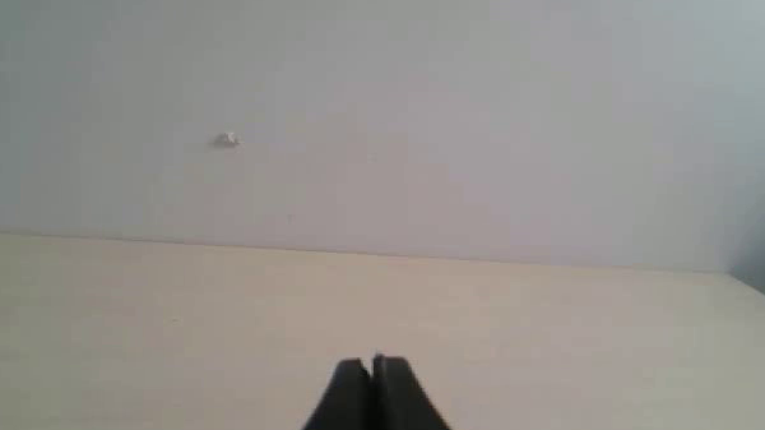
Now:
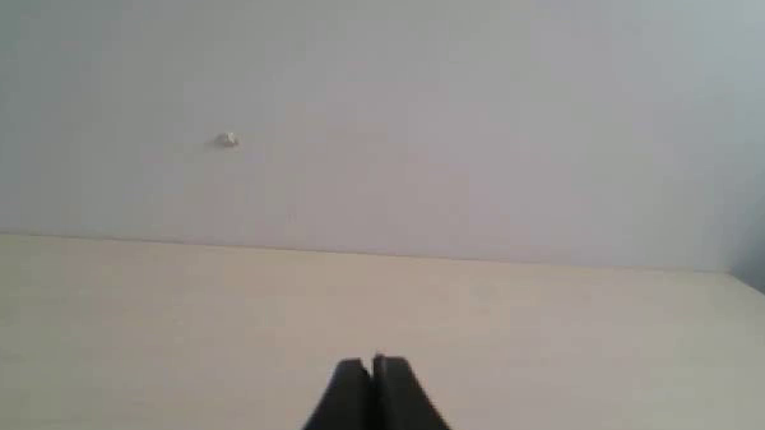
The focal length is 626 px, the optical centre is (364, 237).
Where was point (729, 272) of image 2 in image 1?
[729, 272]
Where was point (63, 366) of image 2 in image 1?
[62, 366]
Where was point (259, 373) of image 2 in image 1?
[258, 373]
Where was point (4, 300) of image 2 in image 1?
[4, 300]
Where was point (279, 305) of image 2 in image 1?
[279, 305]
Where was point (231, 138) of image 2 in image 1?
[231, 138]
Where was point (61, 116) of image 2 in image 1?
[61, 117]
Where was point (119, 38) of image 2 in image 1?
[118, 39]
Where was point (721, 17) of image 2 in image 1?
[720, 17]
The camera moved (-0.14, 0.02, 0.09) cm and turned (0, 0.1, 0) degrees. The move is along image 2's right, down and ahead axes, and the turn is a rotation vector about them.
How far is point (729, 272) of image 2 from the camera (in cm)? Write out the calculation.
In image 1: (729, 272)
Lens distortion: small
With the camera's turn undone = (729, 272) rotated by (0, -0.1, 0) degrees = (728, 272)
Parallax in x = 728 − 729 = -1 px, too small to triangulate
Depth by eye ≈ 103.5 cm
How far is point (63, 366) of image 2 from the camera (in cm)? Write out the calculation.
In image 1: (62, 366)
Lens distortion: small
With the camera's turn undone = (62, 366) rotated by (0, -0.1, 0) degrees = (61, 366)
Parallax in x = 61 − 63 = -2 px, too small to triangulate
Depth by eye ≈ 46.9 cm
